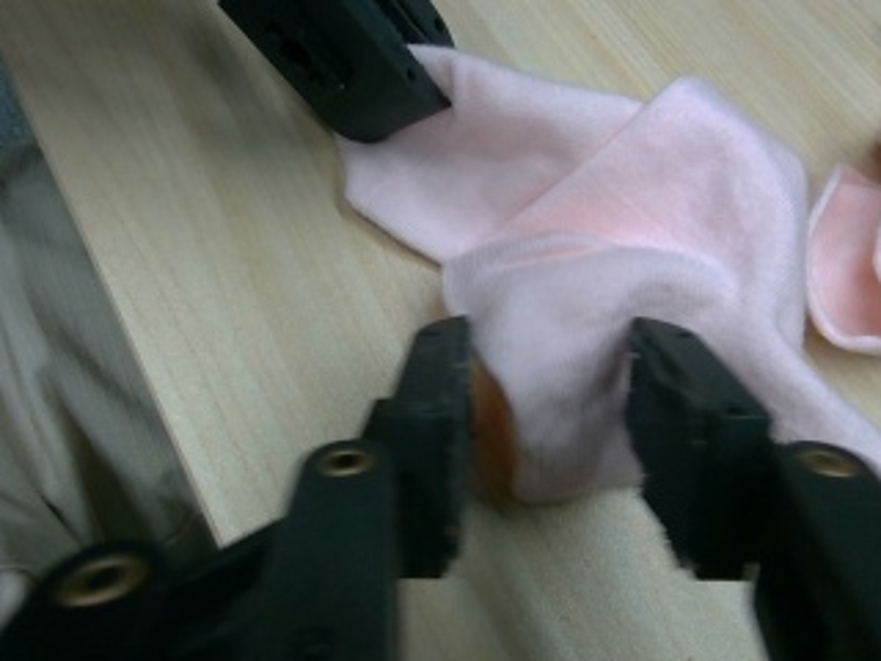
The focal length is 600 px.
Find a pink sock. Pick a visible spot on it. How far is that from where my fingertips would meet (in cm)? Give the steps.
Where the fingertips would meet: at (544, 365), depth: about 11.2 cm
Pink sock: at (607, 210), depth: about 10.1 cm
Forward = object depth - fingertip depth = 10.1 - 11.2 = -1.1 cm
Right of the fingertips: about 1.0 cm
Down from the fingertips: about -2.7 cm
Total distance = sqrt(forward^2 + right^2 + down^2) = sqrt((-1.1)^2 + 1.0^2 + (-2.7)^2) = 3.1 cm
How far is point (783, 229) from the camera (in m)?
0.096
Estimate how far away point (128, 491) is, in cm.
16.5
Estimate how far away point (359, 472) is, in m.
0.062
